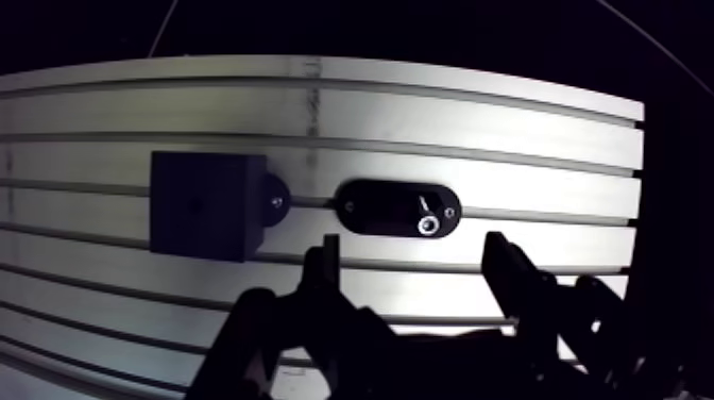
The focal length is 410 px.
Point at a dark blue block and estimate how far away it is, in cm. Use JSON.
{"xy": [202, 203], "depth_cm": 27.3}
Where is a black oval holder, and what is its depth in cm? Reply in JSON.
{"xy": [398, 209], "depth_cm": 32.5}
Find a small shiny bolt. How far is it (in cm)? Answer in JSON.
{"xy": [427, 225], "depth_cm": 29.8}
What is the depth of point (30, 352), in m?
0.368
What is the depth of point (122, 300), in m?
0.355
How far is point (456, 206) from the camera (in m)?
0.328
